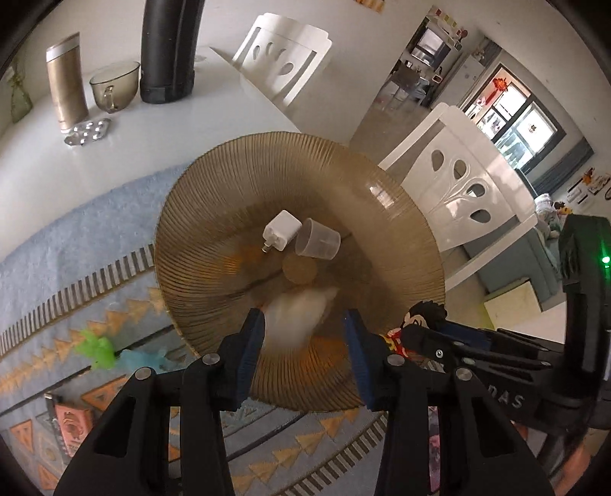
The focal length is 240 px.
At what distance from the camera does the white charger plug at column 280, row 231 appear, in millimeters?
226 millimeters

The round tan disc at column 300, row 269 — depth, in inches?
9.6 inches

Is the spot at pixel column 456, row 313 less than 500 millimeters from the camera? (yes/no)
no

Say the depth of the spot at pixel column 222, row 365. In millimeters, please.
72 millimeters

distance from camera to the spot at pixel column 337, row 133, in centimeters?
146.3 centimeters

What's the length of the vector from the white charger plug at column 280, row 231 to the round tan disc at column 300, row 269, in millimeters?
46 millimeters

